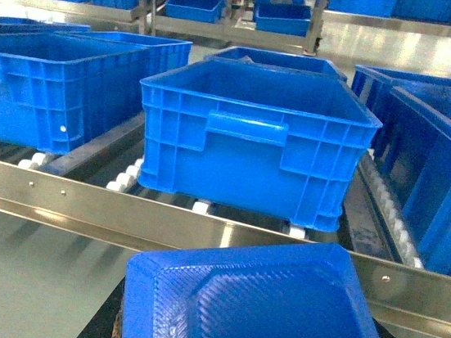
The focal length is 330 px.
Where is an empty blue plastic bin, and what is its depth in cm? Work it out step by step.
Position in the image: (254, 146)
Edge pixels: (142, 101), (361, 156)
Size in pixels = sqrt((361 - 142)**2 + (156 - 101)**2) = 226 px
True size ~ 29.7 cm
Depth = focal length * true size / size in pixels = 330 * 29.7 / 226 = 43.4 cm
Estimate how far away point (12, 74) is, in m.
0.53
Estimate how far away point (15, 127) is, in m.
0.59
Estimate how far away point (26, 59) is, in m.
0.51
